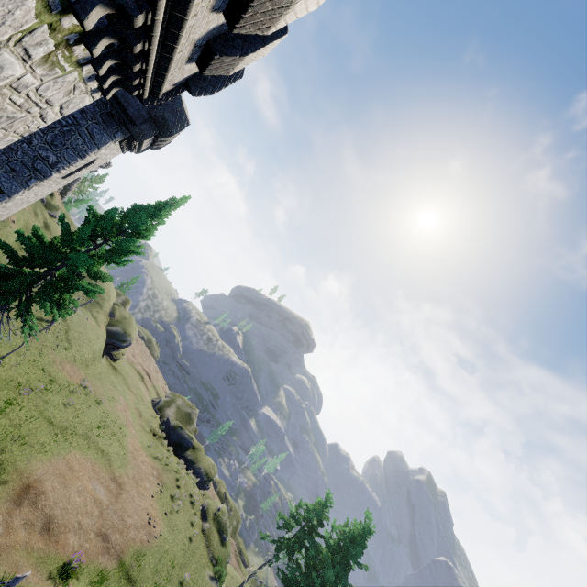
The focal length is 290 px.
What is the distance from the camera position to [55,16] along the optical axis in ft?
11.7

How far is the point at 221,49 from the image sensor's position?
595 cm

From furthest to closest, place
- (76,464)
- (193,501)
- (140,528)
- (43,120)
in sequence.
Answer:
(193,501) → (140,528) → (76,464) → (43,120)

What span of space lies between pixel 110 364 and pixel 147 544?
30605 mm

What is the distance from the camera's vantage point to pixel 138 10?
12.3 feet

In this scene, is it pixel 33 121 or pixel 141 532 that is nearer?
pixel 33 121

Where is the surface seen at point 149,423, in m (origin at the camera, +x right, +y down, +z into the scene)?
(-19.49, 17.51, 39.59)

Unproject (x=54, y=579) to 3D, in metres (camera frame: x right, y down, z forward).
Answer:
(-10.90, 13.03, 13.39)

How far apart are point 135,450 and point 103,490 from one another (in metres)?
9.62

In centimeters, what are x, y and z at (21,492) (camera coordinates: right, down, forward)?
(-1395, 1019, 1505)

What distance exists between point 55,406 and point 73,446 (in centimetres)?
336

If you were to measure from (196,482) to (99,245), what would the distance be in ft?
109

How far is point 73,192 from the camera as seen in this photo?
63438 mm

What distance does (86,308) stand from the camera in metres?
43.3

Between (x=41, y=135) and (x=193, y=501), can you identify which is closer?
(x=41, y=135)

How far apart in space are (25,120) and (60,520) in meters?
19.8

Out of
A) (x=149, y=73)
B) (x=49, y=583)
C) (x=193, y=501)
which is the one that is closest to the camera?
(x=149, y=73)

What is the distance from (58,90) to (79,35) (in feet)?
6.51

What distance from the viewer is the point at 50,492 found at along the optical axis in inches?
641

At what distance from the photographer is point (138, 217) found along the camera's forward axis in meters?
15.1

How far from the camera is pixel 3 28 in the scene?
326 cm

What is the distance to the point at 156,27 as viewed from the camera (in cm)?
417

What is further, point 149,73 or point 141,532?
point 141,532
